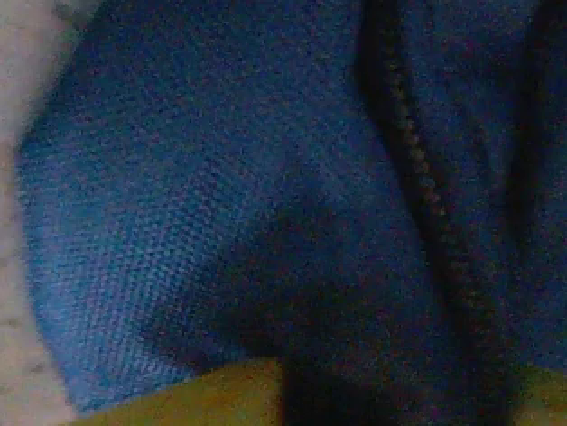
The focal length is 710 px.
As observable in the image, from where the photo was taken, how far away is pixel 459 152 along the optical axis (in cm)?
8.7

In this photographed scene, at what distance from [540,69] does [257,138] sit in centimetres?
5.0

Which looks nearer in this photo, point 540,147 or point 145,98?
point 145,98

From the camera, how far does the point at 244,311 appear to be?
0.088 metres

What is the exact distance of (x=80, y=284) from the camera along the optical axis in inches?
3.34

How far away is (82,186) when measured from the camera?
0.262 feet

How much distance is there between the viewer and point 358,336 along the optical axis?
89mm

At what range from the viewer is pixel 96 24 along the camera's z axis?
7.8cm

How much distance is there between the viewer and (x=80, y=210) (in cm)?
8.1

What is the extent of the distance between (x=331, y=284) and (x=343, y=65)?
2.7cm

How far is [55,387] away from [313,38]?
0.186ft

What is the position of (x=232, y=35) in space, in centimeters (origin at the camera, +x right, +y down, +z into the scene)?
(-0.5, -1.9, 7.6)

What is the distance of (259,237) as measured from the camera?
0.275 ft

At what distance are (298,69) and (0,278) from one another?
4.1 cm

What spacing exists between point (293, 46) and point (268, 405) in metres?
0.040

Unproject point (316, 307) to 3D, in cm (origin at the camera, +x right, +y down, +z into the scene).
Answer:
(0.4, 1.2, 8.8)

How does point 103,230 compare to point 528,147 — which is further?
point 528,147

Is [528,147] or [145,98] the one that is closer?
[145,98]

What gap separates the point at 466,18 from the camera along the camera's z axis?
90 millimetres

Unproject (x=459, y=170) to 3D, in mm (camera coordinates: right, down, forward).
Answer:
(22, -5, 87)

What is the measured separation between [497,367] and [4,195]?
0.197ft
